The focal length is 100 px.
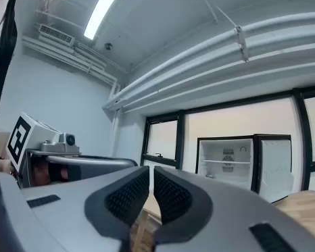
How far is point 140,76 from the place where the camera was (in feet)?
7.226

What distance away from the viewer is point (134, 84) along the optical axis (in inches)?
55.85

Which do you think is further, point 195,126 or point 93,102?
point 93,102

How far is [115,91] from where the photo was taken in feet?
8.121

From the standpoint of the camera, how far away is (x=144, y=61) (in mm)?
2249

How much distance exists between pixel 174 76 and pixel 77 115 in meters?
2.167

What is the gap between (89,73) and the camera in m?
2.063

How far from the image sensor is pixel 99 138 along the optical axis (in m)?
2.231

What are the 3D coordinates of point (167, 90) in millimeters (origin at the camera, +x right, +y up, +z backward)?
(158, 565, -1536)

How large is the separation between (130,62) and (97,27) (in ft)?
4.506

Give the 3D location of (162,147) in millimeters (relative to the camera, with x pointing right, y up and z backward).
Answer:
(94, -388, -1865)

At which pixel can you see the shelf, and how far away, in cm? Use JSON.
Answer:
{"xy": [226, 161], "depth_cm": 72.8}

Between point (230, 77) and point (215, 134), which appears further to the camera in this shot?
point (215, 134)

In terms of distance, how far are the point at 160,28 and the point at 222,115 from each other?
188.5 centimetres

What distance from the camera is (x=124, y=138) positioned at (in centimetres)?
226.0

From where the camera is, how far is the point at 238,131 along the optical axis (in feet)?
3.615

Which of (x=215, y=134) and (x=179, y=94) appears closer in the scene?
(x=215, y=134)

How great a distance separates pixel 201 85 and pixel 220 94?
292 mm
